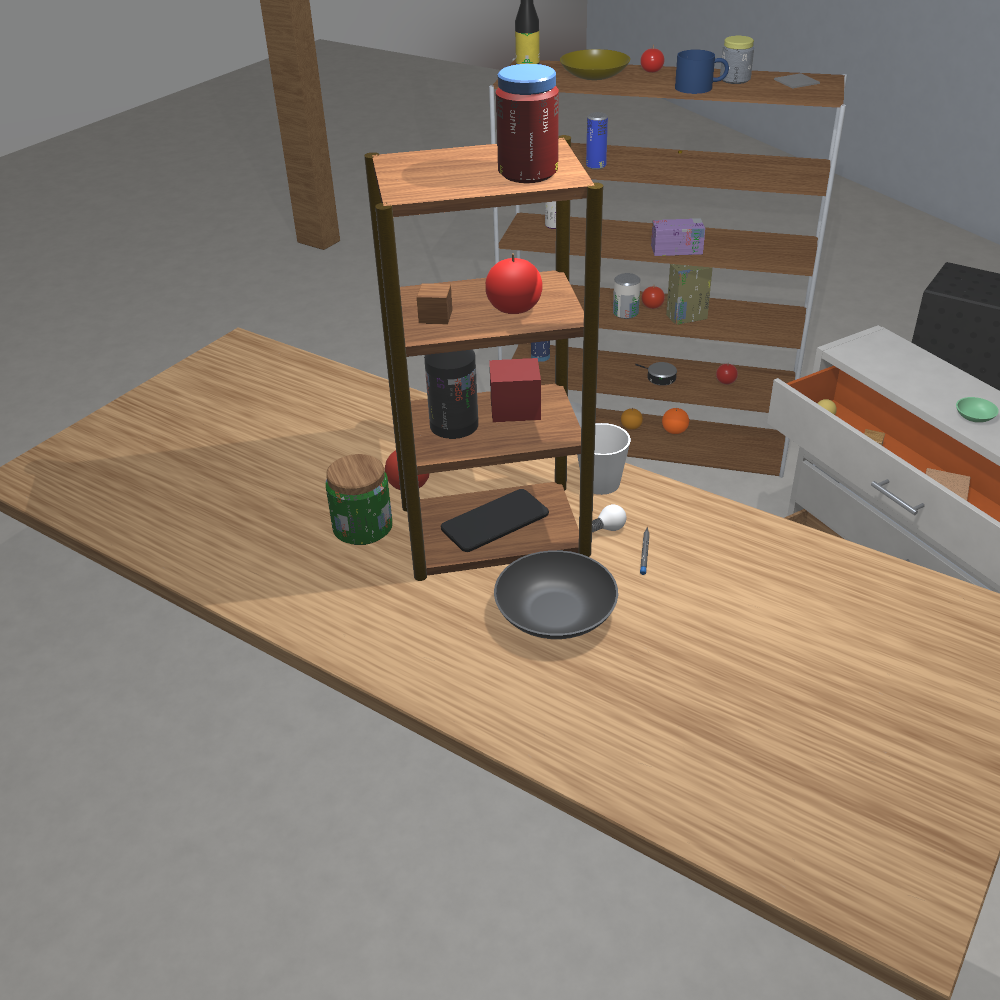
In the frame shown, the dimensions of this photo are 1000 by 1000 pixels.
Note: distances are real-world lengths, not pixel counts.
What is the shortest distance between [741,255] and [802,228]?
1.849m

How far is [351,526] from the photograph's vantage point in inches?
59.37

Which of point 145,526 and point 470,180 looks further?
point 145,526

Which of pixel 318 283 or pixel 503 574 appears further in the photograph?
pixel 318 283

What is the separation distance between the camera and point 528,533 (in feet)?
5.004

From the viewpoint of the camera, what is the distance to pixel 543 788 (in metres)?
1.201

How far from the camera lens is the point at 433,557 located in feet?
4.888

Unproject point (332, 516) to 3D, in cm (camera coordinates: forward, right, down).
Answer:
(152.1, -23.9, 2.4)

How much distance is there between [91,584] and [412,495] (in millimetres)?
1802

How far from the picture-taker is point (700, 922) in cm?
205.4

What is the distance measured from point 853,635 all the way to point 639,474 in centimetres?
42.7

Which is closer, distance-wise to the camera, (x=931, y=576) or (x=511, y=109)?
(x=511, y=109)

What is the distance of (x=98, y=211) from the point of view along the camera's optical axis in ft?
16.017

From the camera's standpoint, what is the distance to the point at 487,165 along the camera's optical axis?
4.048 feet

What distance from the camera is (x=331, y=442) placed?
1.743m

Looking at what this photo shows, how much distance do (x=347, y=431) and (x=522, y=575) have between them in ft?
1.571

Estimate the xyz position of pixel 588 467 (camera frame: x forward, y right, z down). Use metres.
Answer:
(1.404, 0.116, -0.043)
